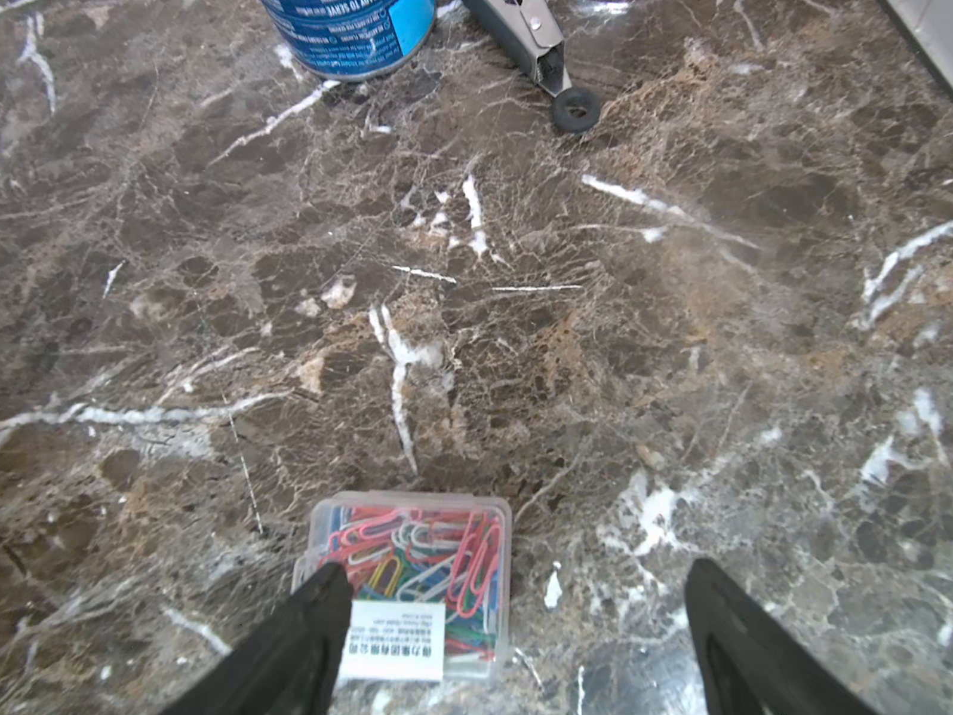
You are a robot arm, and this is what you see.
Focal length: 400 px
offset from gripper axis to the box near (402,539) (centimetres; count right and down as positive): [-4.1, +2.6]
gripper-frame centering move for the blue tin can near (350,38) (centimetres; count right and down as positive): [-8.1, -12.9]
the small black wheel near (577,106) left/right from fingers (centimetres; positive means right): +2.7
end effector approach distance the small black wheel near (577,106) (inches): 6.5
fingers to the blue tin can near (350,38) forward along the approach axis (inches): 6.6
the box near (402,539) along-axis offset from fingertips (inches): 1.3
